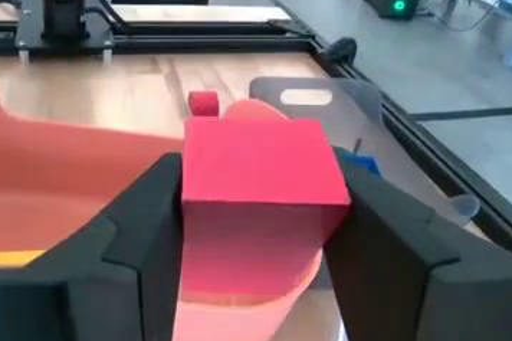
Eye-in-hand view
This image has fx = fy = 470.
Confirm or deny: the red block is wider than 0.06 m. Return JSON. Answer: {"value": false}
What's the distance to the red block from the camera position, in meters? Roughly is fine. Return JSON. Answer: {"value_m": 0.09}
